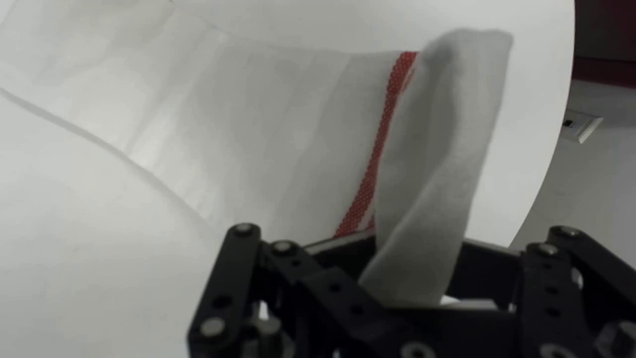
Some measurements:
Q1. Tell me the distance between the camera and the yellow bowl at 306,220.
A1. not found

Q2. Find the towel and give the pixel.
A2. 278,130

